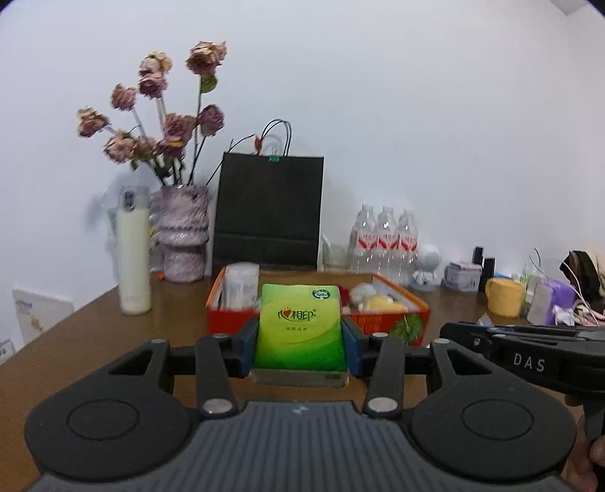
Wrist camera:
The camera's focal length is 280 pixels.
From the camera, how far is the spot at pixel (294, 68) in inches? Leave out the unit.
26.9
How far into the scene is the white flask at (133, 254), counting from the camera in inches? Leave out the unit.
16.8
Determine the distance from the black paper bag at (269, 212) to the yellow cup at (505, 297). (in inches) Leave out the unit.
24.1
What depth would a depth sensor at the camera report for the red cardboard box at (378, 322) in inches? Leave out the unit.
14.9
Is the black paper bag at (269, 212) or is the green tissue pack at (301, 326) the farther one from the camera?
black paper bag
So how far away from us is the tin at (463, 276) in this picture in inches? Leave out the unit.
29.9
In this photo, does the yellow cup at (505, 297) lie less than 10 inches from the point the shot was taken from?
No.
